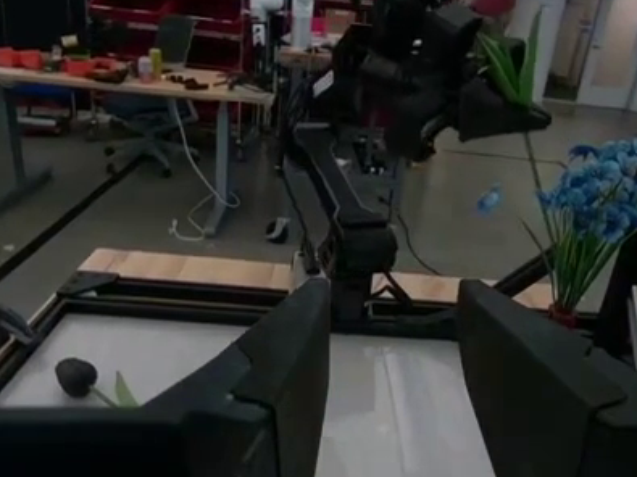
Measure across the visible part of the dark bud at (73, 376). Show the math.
Physical size ≈ 4.3 cm
Edges: (55, 367), (93, 386)
Apparent size = √((93 - 55)² + (386 - 367)²) = 42 px
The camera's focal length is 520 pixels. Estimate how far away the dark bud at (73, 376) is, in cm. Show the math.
Distance from the camera = focal length · physical size / apparent size = 520 · 4.3 / 42 = 53.2 cm
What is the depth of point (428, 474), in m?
0.50
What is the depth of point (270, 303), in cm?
73.0
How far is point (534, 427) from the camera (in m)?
0.07
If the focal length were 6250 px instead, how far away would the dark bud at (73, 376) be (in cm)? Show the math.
Distance from the camera = focal length · physical size / apparent size = 6250 · 4.3 / 42 = 639.9 cm
